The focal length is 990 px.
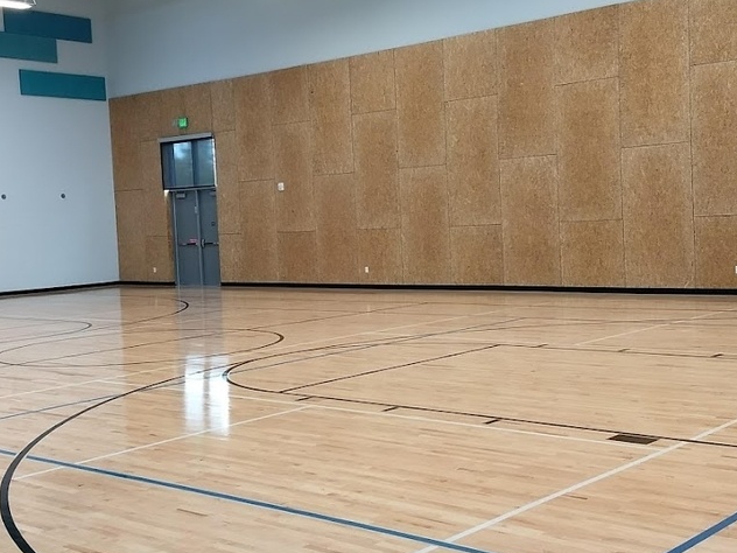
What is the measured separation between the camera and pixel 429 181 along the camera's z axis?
64.7ft

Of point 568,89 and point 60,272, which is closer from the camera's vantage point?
point 568,89

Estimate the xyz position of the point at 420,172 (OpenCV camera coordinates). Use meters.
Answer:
(1.03, -2.09, 19.87)

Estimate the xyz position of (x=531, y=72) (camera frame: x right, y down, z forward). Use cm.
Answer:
(292, -367, 1799)

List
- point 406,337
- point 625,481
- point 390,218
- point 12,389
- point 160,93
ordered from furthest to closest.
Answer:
point 160,93, point 390,218, point 406,337, point 12,389, point 625,481

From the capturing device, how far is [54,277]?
83.3 feet

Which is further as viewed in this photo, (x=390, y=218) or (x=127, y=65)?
(x=127, y=65)

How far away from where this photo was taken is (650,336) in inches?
448

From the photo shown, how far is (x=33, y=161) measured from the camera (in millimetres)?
24732

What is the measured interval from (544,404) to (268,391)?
2.48 meters

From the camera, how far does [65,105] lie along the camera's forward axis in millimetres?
25435

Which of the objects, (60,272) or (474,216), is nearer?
(474,216)

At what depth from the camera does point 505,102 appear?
1842 centimetres

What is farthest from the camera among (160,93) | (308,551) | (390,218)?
(160,93)

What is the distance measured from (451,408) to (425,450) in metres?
1.33

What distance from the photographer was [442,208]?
1961cm

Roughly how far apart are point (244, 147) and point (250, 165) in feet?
1.45

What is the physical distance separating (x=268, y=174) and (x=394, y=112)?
3.91 meters

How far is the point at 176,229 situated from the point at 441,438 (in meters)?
19.6

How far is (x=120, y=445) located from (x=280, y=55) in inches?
647

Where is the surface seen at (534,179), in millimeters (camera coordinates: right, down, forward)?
(3004, -1767, 18135)

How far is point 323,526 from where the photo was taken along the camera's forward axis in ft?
15.9

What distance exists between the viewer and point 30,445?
6929 millimetres
